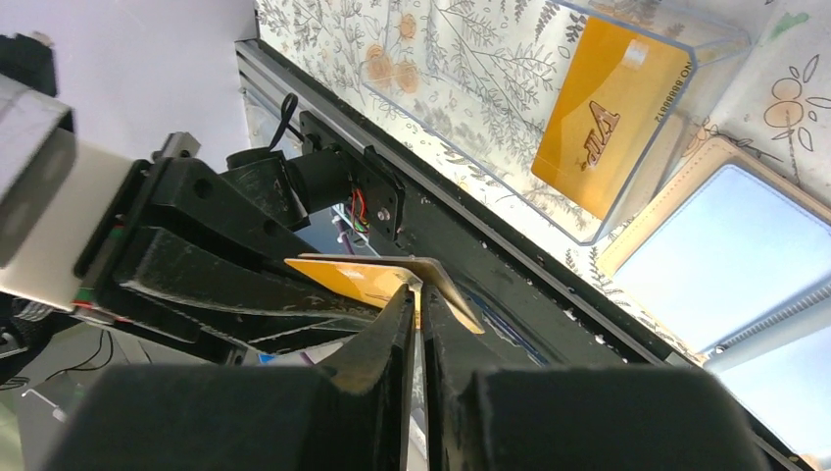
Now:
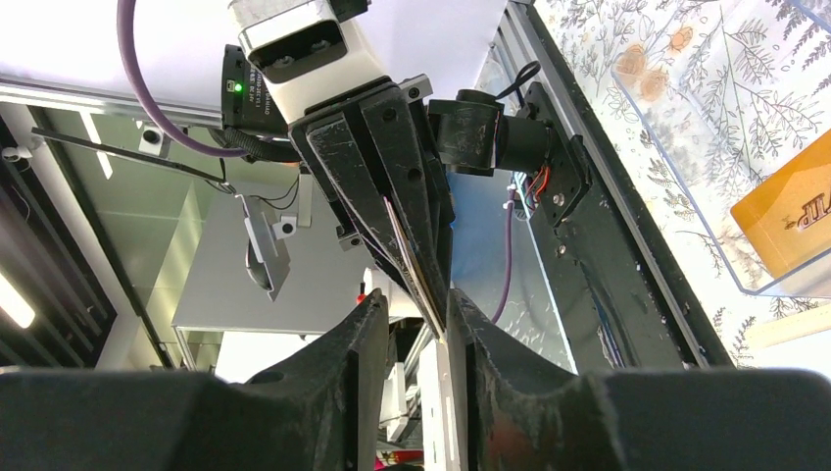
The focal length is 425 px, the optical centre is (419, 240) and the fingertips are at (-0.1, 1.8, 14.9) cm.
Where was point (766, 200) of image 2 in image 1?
[555, 151]
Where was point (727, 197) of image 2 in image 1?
[520, 153]
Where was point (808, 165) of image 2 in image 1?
[569, 108]
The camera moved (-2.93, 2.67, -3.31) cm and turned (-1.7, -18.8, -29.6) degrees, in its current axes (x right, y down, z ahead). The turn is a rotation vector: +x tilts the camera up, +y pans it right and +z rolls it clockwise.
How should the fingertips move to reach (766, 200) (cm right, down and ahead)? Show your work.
Match in image 1: (555, 151)
Lens distortion: small
Without the rotation = (555, 151) rotated by (1.7, 18.8, 29.6) degrees = (767, 255)
Shift in y = 255 - 200 = 55 px
Pixels from centre = 255 - 240 = 15 px
Depth = (focal length * move down - pixels from centre * move ahead) / shift = (425 * 2.67 - 15 * (-3.31)) / 55 = (1134.75 - (-49.65)) / 55 = 1184.4 / 55 = 21.5 cm
Right of the camera ~ 17.8 cm
Down from the camera ~ -2.0 cm
From the fingertips = (right, down, depth) - fingertips = (17.8, -2.0, 21.5) - (-0.1, 1.8, 14.9) = (17.9, -3.8, 6.6) cm
Is that point where the fingertips would close? no
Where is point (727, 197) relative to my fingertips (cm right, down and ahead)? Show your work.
Match in image 1: (520, 153)
Lens distortion: small
Without the rotation = (520, 153) rotated by (1.7, 18.8, 29.6) degrees = (722, 236)
Shift in y = 236 - 197 = 39 px
Pixels from centre = 236 - 240 = -4 px
Depth = (focal length * move down - pixels from centre * move ahead) / shift = (425 * 2.67 - (-4) * (-3.31)) / 39 = (1134.75 - 13.24) / 39 = 1121.51 / 39 = 28.8 cm
Right of the camera ~ 21.2 cm
Down from the camera ~ -2.9 cm
From the fingertips = (right, down, depth) - fingertips = (21.2, -2.9, 28.8) - (-0.1, 1.8, 14.9) = (21.3, -4.7, 13.9) cm
Is that point where the fingertips would close? no
